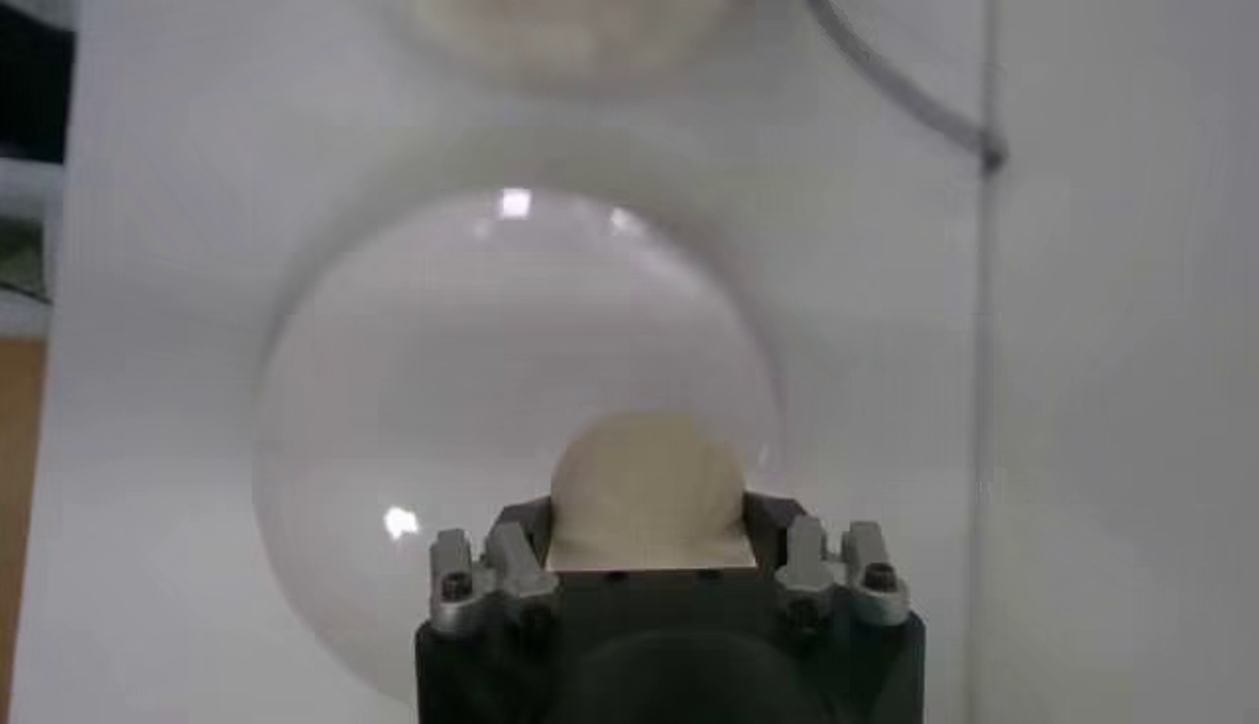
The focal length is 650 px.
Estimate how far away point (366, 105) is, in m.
0.406
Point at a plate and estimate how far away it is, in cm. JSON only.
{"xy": [396, 435], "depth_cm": 39.7}
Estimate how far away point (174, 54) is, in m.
0.389
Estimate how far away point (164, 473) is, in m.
0.379
